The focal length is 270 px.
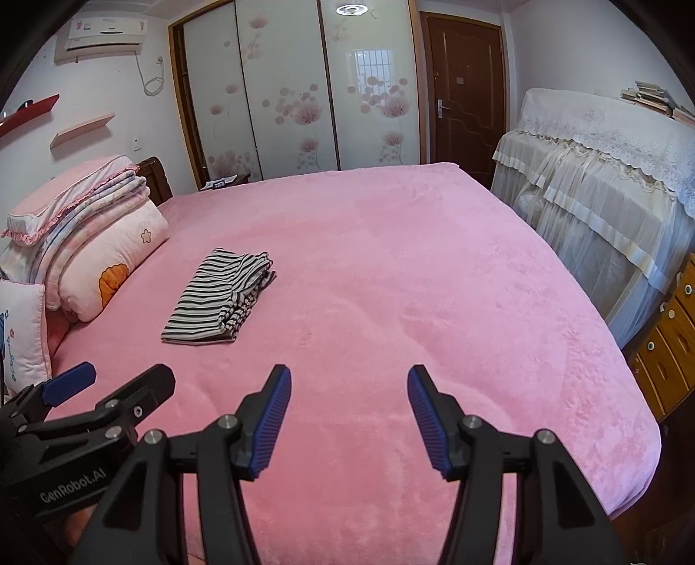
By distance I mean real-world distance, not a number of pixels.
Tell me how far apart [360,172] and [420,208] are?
63.0 centimetres

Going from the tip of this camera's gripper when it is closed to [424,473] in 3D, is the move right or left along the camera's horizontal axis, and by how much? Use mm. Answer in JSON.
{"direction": "right", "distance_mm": 92}

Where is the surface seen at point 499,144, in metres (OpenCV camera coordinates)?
(1.069, -1.104, 1.417)

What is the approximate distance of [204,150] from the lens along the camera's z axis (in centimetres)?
184.8

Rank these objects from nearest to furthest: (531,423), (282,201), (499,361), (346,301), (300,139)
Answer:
(531,423) → (499,361) → (346,301) → (282,201) → (300,139)

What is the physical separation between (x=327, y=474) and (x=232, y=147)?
7.849ft

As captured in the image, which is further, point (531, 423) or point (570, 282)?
point (570, 282)

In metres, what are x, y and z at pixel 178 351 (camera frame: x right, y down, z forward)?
(-0.349, 0.103, 0.462)

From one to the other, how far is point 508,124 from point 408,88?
122.6 cm

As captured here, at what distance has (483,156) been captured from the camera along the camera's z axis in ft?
7.277

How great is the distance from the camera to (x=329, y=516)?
239mm

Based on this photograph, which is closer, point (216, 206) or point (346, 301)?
point (346, 301)

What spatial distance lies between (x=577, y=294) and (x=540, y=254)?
16.1cm

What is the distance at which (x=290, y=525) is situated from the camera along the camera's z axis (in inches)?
9.03

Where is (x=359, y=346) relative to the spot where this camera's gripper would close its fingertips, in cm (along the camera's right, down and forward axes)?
(1.8, 3.8, 30.4)

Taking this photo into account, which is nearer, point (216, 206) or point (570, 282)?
point (570, 282)

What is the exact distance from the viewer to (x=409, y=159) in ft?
6.159

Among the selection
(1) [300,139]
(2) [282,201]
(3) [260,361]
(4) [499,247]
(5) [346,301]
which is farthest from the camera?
(1) [300,139]

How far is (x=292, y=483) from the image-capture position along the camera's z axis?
0.898 ft

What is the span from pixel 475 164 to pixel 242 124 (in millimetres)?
2283

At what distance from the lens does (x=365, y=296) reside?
529 mm

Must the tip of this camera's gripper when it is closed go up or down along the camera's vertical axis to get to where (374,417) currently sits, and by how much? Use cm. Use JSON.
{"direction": "down", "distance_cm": 12.0}

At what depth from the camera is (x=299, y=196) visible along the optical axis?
3.650 ft

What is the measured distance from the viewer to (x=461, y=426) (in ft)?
0.248

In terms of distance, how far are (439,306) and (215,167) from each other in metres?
2.358

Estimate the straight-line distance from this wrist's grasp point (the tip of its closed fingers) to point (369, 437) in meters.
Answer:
0.235

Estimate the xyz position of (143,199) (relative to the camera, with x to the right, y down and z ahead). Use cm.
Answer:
(-83.2, -41.4, 78.4)
